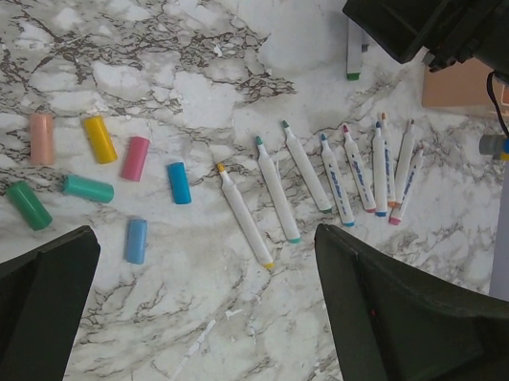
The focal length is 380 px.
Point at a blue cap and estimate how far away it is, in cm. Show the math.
Position in the image: (138, 226)
Endpoints: (134, 263), (138, 219)
Span in pixels = sqrt((138 - 134)**2 + (263 - 219)**2) = 44 px
Actual span ~ 3.1 cm
Depth = focal length * actual span / span in pixels = 380 * 3.1 / 44 = 26.8 cm
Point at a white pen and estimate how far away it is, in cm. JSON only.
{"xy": [268, 167], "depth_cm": 32.7}
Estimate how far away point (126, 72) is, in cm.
25.3
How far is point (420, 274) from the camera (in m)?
0.093
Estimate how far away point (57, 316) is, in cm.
11.2
